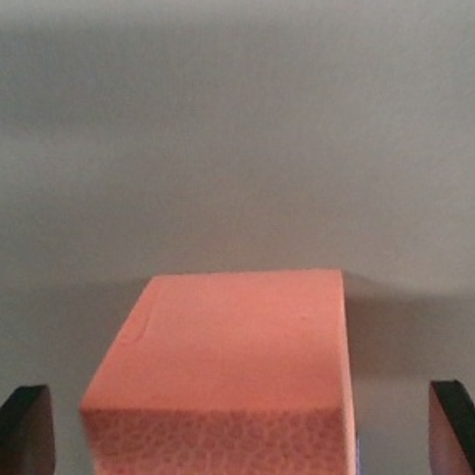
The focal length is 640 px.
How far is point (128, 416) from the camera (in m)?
0.13
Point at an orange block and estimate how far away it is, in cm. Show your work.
Location: (217, 411)
Edge pixels: (83, 419), (351, 410)
Size in pixels = √((351 − 83)² + (419 − 410)²) = 268 px
Actual size ≈ 5.7 cm
Distance from the camera = focal length × actual size / size in pixels = 640 × 5.7 / 268 = 13.6 cm
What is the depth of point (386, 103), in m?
0.17
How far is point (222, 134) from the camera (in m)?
0.18
